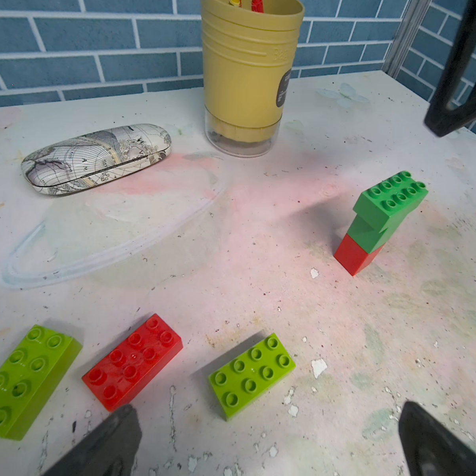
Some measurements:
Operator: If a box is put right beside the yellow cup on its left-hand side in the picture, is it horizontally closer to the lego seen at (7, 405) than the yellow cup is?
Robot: yes
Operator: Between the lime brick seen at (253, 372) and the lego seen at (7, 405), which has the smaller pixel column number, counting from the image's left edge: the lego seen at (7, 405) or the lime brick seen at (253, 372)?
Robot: the lego
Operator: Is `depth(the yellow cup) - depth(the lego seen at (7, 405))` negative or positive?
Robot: positive
